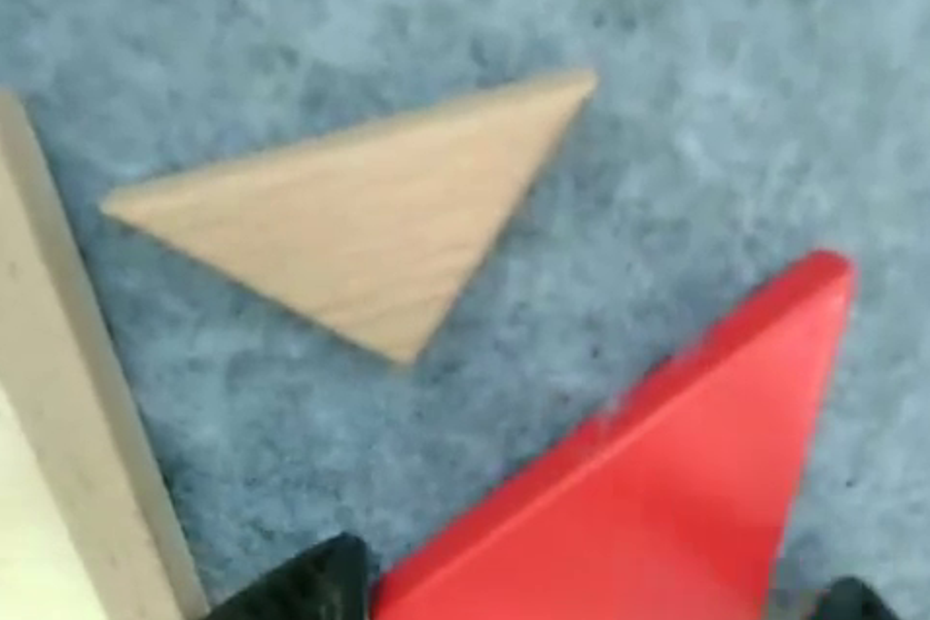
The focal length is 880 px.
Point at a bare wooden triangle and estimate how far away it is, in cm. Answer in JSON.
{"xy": [366, 228], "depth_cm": 8.4}
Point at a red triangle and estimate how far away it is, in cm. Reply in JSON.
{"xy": [629, 580], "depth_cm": 10.6}
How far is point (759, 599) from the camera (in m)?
0.11
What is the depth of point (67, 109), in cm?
8.8
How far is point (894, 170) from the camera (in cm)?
8.9
